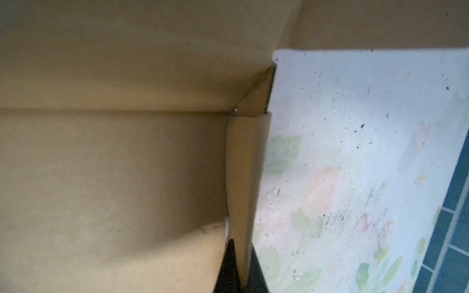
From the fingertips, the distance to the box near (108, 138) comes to 85 mm.
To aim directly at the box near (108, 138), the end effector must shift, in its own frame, up.
